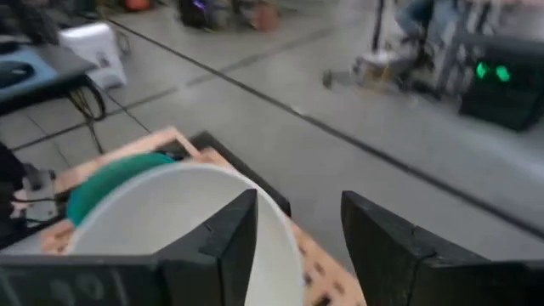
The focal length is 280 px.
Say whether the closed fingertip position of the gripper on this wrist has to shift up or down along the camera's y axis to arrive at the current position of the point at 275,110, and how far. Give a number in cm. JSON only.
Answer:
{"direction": "up", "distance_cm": 40.6}

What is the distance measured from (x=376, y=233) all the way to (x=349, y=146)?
6.592 ft

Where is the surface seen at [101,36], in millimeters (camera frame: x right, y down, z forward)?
(-1710, -1164, 2672)

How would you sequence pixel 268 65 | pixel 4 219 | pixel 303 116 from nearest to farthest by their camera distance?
pixel 4 219 < pixel 303 116 < pixel 268 65

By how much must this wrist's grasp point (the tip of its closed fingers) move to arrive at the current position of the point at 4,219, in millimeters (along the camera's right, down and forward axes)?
(-532, 107, 416)

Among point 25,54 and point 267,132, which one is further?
point 267,132

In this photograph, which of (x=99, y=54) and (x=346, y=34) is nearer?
(x=99, y=54)

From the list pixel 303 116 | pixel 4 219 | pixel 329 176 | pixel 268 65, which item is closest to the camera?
pixel 4 219

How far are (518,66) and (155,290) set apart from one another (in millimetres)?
2594

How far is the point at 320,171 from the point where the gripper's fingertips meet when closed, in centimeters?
174.7

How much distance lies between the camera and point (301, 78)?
292.3 centimetres

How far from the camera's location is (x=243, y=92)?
2.747 m

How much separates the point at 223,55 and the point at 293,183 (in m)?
2.439

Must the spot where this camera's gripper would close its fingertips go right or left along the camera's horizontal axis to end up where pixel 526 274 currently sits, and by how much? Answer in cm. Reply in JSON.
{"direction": "right", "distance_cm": 2.3}

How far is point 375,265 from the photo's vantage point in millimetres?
78

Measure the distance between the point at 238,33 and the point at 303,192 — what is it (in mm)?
3386

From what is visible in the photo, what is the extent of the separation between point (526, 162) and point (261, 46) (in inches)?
120.92

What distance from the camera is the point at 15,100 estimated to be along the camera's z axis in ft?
2.737

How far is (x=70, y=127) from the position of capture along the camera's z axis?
7.801 ft

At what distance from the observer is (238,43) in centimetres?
386.3

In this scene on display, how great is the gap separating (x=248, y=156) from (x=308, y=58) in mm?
1896

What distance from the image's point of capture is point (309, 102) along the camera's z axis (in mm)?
2535

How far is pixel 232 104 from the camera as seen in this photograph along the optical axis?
2.575m

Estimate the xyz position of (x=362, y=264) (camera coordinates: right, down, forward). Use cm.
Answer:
(2.7, 3.5, 8.6)

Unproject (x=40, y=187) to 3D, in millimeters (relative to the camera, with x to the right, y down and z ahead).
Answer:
(-543, 76, 627)

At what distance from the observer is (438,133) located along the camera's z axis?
2.082 m

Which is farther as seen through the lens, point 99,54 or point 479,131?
point 99,54
